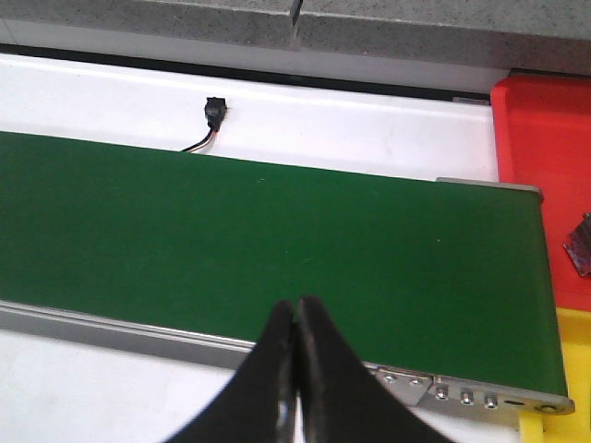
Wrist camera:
By how much, and which way, is the yellow tray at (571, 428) off to the side of the gripper? Answer in centimeters. Roughly is fine. Answer in a sentence.
The TCP must translate sideways to align with the yellow tray, by 19 centimetres to the right.
How far must the end effector move forward until its tips are level with the yellow tray? Answer in centimeters. Roughly is fine. Answer in a sentence.
To be level with the yellow tray, the gripper must still advance 15 centimetres.
